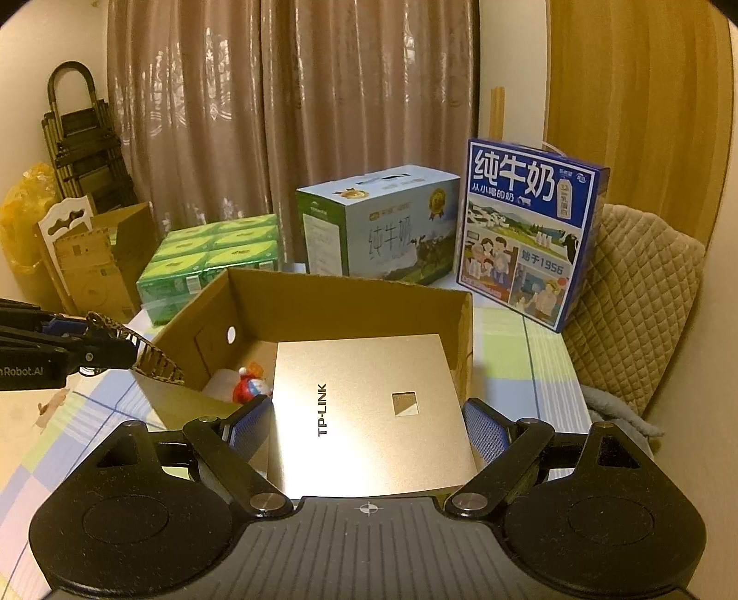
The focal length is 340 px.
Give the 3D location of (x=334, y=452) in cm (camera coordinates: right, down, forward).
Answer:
(-1.3, 5.0, 12.4)

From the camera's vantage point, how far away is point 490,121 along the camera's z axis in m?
0.835

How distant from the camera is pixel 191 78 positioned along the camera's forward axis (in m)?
1.161

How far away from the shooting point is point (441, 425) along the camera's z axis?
13.2 cm

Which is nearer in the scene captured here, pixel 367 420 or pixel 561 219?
pixel 367 420

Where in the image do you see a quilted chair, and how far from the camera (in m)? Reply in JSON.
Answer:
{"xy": [632, 304], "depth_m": 0.567}

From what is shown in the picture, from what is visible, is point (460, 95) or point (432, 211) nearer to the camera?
point (432, 211)

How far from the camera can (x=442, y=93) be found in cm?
115.2

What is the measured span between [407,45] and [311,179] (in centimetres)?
70.4

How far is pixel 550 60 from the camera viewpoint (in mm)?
402

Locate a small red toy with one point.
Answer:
[246, 390]

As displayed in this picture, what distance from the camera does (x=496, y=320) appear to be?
0.558m

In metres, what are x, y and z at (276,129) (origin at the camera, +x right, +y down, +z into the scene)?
(-0.375, -0.776, 1.218)

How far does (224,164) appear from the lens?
55.26 inches

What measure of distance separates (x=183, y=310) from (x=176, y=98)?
1.499 m

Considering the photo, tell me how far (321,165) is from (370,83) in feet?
1.363

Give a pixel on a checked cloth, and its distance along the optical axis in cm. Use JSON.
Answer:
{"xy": [521, 351], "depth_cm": 49.3}

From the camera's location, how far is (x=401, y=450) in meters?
0.125

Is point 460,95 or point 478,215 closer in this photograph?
point 478,215

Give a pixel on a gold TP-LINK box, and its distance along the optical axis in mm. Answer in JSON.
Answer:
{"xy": [369, 411], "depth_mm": 137}

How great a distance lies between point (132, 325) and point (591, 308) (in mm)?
896
